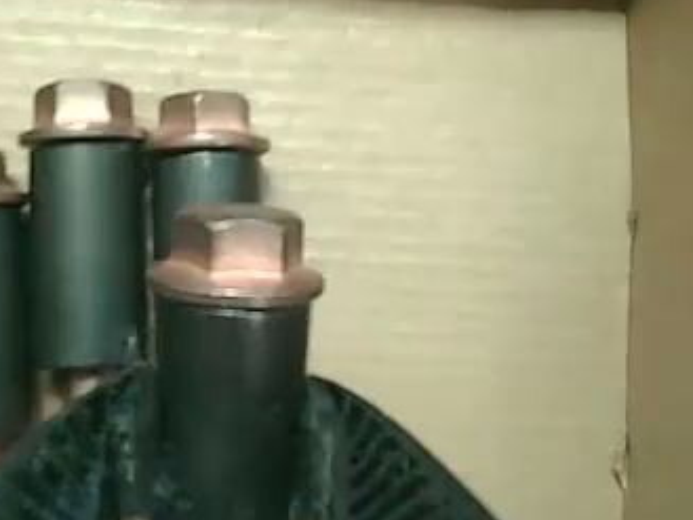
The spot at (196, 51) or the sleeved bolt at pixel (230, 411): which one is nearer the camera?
sleeved bolt at pixel (230, 411)
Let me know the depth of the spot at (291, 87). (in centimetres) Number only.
16.8
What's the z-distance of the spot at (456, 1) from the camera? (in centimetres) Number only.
17.3
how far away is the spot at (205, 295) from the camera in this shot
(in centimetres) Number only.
10.4
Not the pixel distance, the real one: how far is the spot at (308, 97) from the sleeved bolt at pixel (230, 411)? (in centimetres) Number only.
7.8
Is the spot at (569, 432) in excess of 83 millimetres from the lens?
yes
